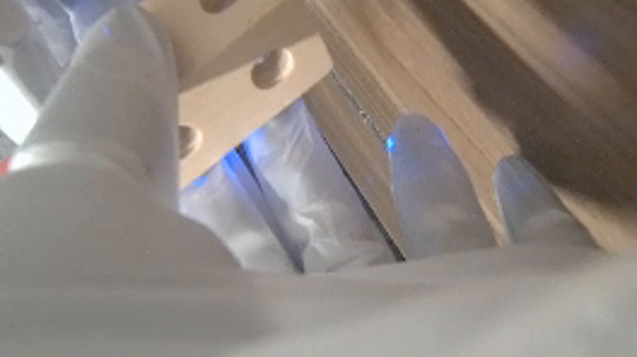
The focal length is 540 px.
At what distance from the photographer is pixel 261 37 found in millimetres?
140

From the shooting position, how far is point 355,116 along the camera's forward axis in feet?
1.463

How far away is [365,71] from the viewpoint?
34.6cm

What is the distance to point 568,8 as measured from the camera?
133 millimetres

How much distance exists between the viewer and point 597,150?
0.491ft

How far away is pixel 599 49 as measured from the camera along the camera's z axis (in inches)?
5.08

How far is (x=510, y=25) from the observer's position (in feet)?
0.527

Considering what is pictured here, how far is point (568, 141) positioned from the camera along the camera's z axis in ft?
0.530

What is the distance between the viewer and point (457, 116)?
0.236 metres
